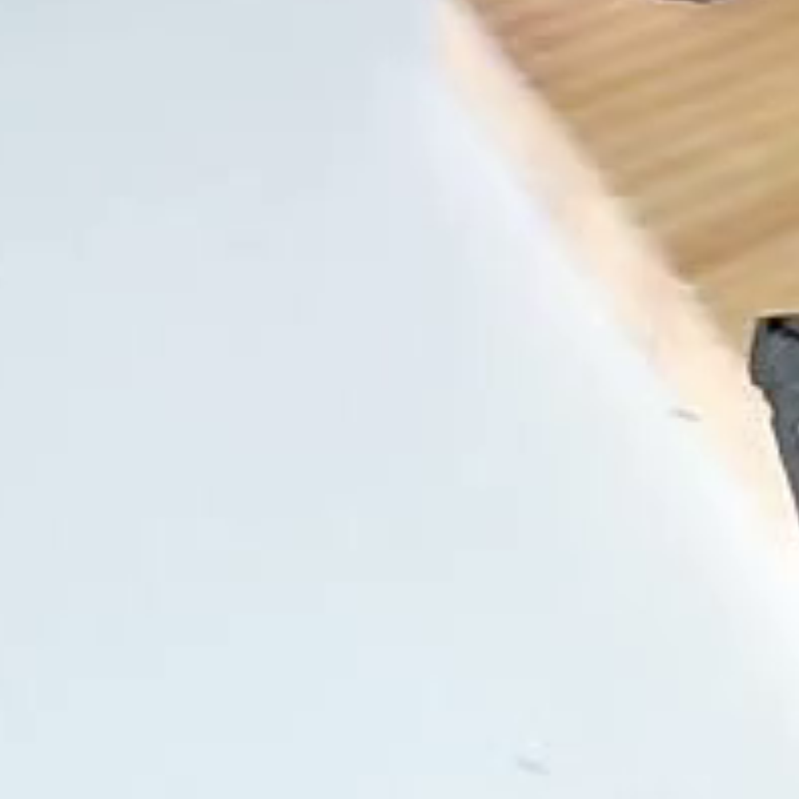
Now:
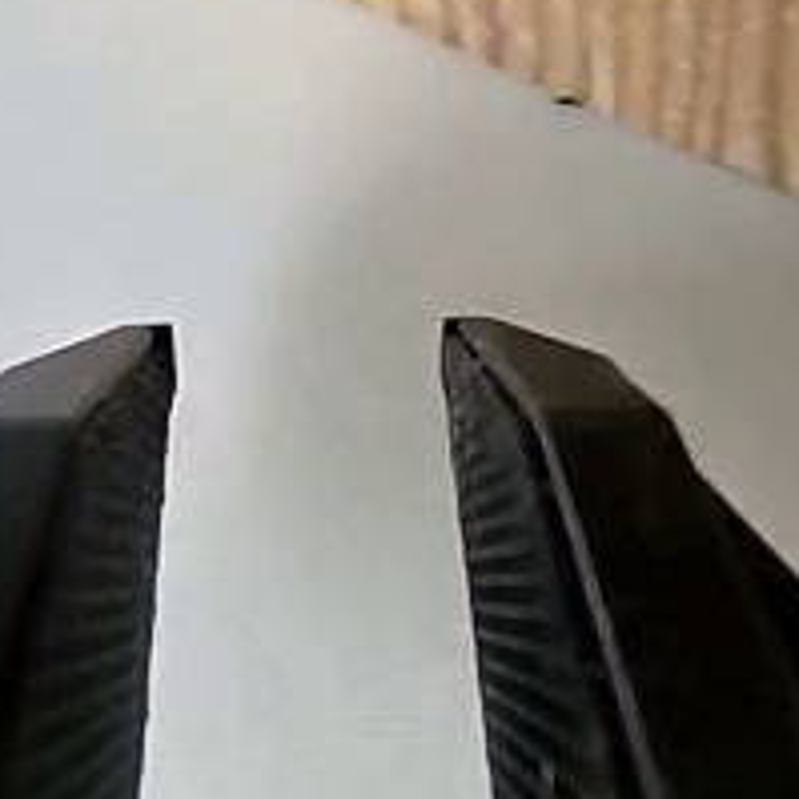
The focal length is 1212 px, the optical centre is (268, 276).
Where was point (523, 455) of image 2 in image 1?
on the gripper
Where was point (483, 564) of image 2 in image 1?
on the gripper
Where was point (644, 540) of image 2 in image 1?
on the gripper
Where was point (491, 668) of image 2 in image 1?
on the gripper
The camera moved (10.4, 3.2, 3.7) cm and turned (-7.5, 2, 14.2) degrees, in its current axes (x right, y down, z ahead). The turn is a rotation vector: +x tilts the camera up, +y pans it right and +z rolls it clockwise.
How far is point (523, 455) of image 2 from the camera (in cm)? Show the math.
Same point in image 1: it moves with the camera, so can't triangulate
Depth by eye ≈ 7.3 cm
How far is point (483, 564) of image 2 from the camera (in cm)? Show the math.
Same point in image 1: it moves with the camera, so can't triangulate
Depth by eye ≈ 7.8 cm
